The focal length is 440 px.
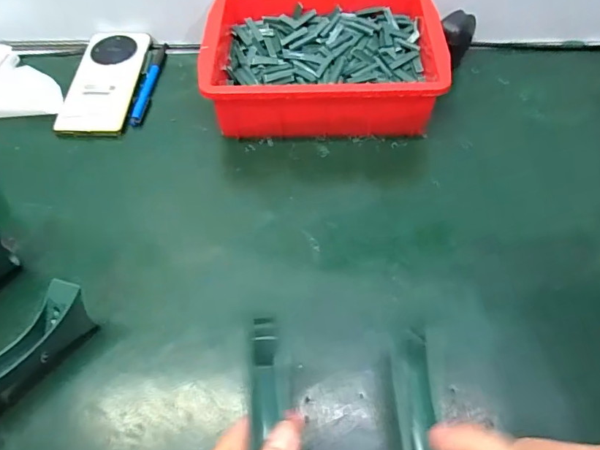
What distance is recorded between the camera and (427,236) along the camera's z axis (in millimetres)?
408

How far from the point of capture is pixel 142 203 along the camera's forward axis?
0.445 m

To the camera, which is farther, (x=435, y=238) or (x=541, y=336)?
(x=435, y=238)

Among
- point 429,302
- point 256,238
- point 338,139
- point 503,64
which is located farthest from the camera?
point 503,64

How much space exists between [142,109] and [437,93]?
1.061 ft

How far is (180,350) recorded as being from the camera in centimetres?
35.9

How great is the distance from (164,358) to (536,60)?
542mm

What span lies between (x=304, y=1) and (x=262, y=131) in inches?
7.20

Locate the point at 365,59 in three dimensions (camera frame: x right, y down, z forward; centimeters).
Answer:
(7.5, -19.0, 50.6)

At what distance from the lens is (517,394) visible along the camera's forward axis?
0.328m

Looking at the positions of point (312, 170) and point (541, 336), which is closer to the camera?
point (541, 336)

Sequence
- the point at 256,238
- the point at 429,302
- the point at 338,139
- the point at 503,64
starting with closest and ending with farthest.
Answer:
the point at 429,302, the point at 256,238, the point at 338,139, the point at 503,64

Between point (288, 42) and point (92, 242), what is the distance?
310 mm

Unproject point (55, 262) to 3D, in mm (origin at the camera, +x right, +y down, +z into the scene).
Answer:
(-222, 34, 412)

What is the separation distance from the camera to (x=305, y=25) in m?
0.524

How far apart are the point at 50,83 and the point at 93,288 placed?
0.276 m

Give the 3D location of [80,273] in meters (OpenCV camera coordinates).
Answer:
(-0.195, 0.043, 0.402)

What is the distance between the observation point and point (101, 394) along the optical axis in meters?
0.338

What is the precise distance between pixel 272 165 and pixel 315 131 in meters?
0.059

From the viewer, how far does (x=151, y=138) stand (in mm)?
498

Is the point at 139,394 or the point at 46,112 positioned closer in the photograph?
the point at 139,394

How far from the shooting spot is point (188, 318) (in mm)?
375

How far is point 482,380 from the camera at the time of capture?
0.334 metres
